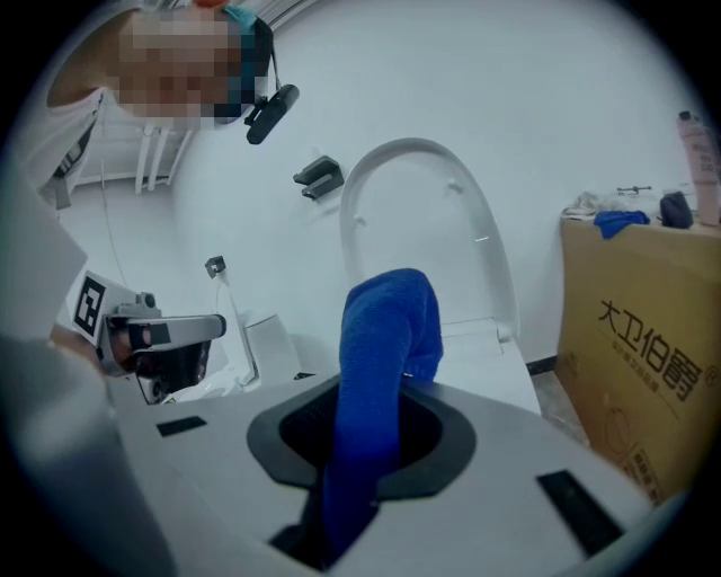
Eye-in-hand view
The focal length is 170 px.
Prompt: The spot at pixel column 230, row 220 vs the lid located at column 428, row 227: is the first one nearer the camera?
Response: No.

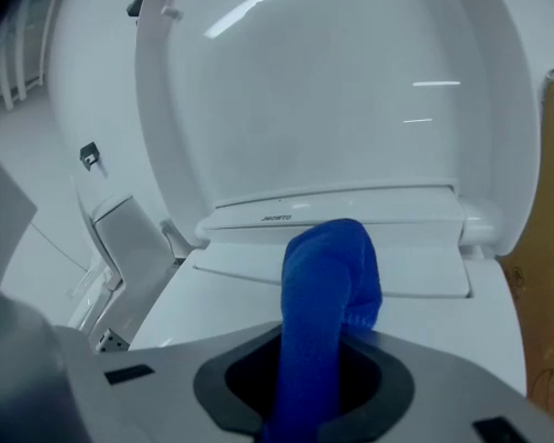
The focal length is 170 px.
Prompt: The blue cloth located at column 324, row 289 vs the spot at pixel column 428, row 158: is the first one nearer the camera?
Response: Yes.

